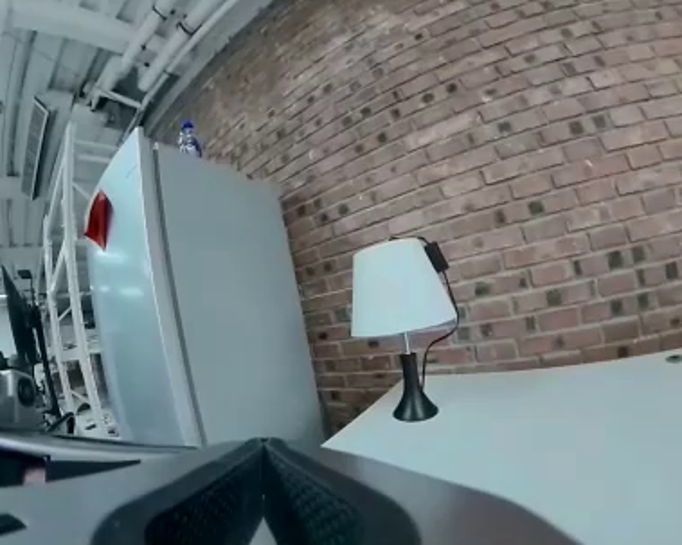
camera depth of the point at (508, 364):
753mm
distant one of the point at (436, 222), the point at (213, 90):
the point at (213, 90)
the point at (143, 202) distance from lens:
499mm
depth of the point at (249, 81):
1206mm
the point at (337, 290) observed depth:
999mm
measured depth of the point at (162, 189):
560mm
